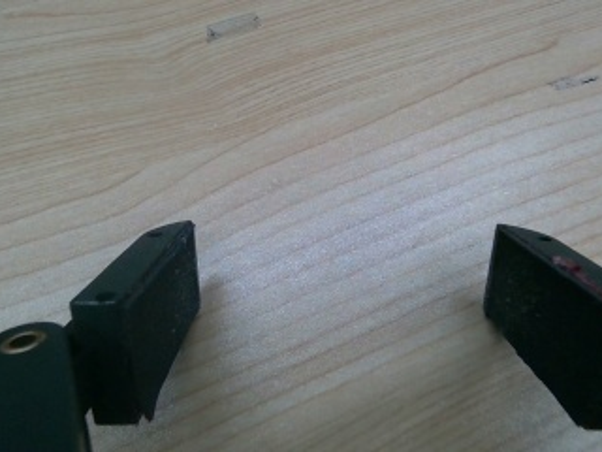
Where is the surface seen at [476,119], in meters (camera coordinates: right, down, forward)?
(0.059, -0.036, 0.136)

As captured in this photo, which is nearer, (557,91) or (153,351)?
(153,351)

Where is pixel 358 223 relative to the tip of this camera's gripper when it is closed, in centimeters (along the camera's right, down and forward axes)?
(0.6, -0.7, 0.6)

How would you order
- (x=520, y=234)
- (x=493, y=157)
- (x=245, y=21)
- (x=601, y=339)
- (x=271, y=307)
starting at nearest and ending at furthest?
(x=601, y=339) → (x=520, y=234) → (x=271, y=307) → (x=493, y=157) → (x=245, y=21)

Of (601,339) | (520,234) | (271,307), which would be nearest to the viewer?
(601,339)

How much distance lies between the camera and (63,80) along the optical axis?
14.5 cm

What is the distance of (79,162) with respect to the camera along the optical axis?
0.13 meters

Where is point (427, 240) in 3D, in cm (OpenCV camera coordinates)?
(3.6, 0.4, 11.5)

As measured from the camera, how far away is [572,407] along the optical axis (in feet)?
0.23

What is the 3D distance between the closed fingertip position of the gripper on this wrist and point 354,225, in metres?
0.01

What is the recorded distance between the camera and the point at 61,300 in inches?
4.26

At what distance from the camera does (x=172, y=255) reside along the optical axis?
0.08 meters

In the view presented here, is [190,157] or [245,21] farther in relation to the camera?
[245,21]

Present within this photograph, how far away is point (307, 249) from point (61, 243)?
0.07m

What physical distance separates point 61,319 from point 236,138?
7.2 centimetres

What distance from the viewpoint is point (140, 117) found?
0.449 feet

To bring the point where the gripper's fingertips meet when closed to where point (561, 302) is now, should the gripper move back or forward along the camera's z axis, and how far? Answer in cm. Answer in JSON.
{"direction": "back", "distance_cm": 4.3}

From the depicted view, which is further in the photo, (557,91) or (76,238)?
(557,91)

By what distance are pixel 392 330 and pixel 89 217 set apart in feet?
0.30

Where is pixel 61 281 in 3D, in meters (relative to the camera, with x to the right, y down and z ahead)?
(-0.065, 0.015, 0.111)

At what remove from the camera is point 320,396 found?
97 mm

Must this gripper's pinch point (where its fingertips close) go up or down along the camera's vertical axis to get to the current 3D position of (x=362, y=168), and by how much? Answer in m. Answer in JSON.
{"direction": "up", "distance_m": 0.024}

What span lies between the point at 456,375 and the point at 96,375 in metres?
0.08

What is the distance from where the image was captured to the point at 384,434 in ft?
0.30

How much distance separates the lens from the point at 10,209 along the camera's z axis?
12.1 cm

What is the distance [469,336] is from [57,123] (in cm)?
14.3
